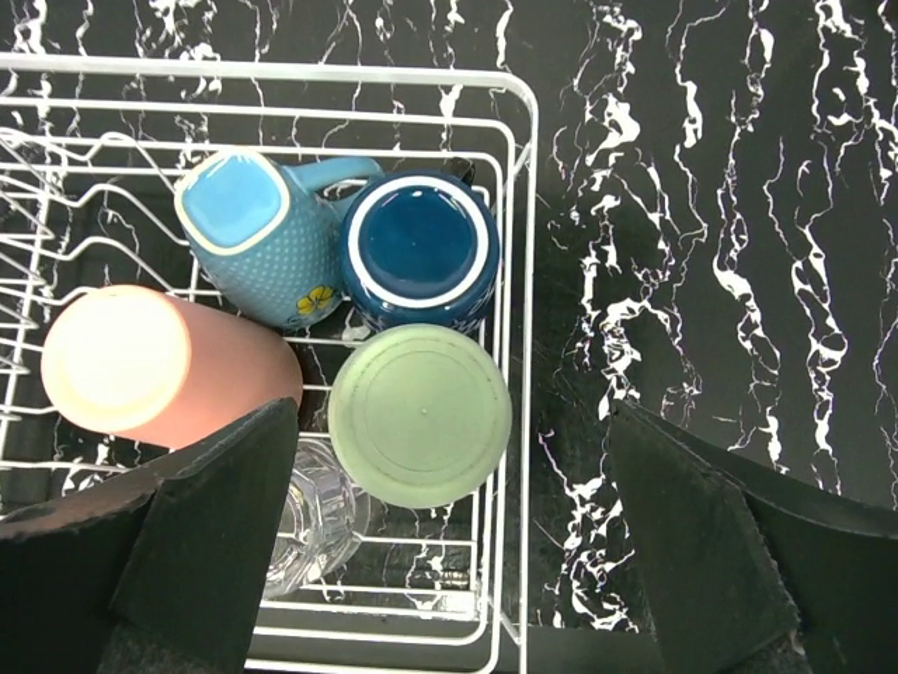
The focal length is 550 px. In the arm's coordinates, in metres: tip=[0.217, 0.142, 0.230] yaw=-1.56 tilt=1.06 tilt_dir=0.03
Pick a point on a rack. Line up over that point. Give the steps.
Rack: pixel (94, 150)
Going straight down, the gripper lands at: (451, 418)
Error right in the picture ≈ -0.271 m
Error up in the picture ≈ 0.206 m
Picture right, in the arm's axes = (cos(yaw), sin(yaw)) = (cos(-1.56), sin(-1.56)) = (0.011, -1.000)
Picture up, in the arm's axes = (-sin(yaw), cos(yaw)) = (1.000, 0.011)
Move = error right × picture right + error up × picture up = -0.271 × (0.011, -1.000) + 0.206 × (1.000, 0.011) = (0.203, 0.273) m
New position = tip + move = (0.217, 0.142) + (0.203, 0.273) = (0.420, 0.415) m
Distance to move = √(0.203² + 0.273²) = 0.340 m
Already lined up (within 0.02 m)? 0.340 ≥ 0.02, so no
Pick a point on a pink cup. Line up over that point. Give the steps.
Pink cup: pixel (148, 365)
Going straight down, the gripper lands at: (451, 418)
Error right in the picture ≈ -0.124 m
Error up in the picture ≈ 0.023 m
Picture right, in the arm's axes = (cos(yaw), sin(yaw)) = (cos(-1.56), sin(-1.56)) = (0.011, -1.000)
Picture up, in the arm's axes = (-sin(yaw), cos(yaw)) = (1.000, 0.011)
Move = error right × picture right + error up × picture up = -0.124 × (0.011, -1.000) + 0.023 × (1.000, 0.011) = (0.022, 0.124) m
New position = tip + move = (0.217, 0.142) + (0.022, 0.124) = (0.239, 0.266) m
Distance to move = √(0.022² + 0.124²) = 0.126 m
Already lined up (within 0.02 m)? 0.126 ≥ 0.02, so no
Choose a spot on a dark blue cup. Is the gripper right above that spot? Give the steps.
Dark blue cup: pixel (418, 245)
Going straight down, the gripper lands at: (451, 418)
Error right in the picture ≈ -0.021 m
Error up in the picture ≈ 0.092 m
Picture right, in the arm's axes = (cos(yaw), sin(yaw)) = (cos(-1.56), sin(-1.56)) = (0.011, -1.000)
Picture up, in the arm's axes = (-sin(yaw), cos(yaw)) = (1.000, 0.011)
Move = error right × picture right + error up × picture up = -0.021 × (0.011, -1.000) + 0.092 × (1.000, 0.011) = (0.092, 0.022) m
New position = tip + move = (0.217, 0.142) + (0.092, 0.022) = (0.309, 0.164) m
Distance to move = √(0.092² + 0.022²) = 0.095 m
Lined up (within 0.02 m)? 0.095 ≥ 0.02, so no
